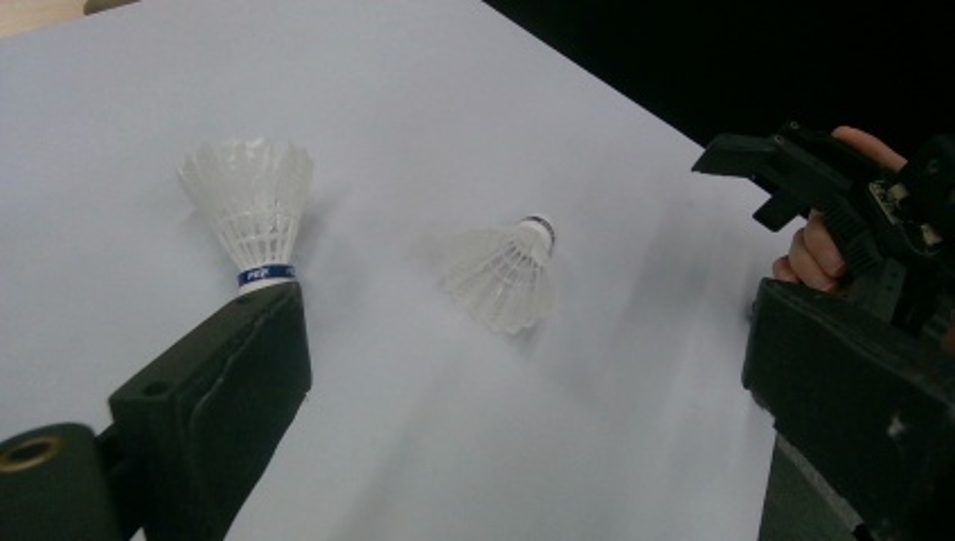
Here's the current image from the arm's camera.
Is the white shuttlecock at (x=496, y=276) small enough across to fit a 30 millimeters opening? Reply YES or NO.
NO.

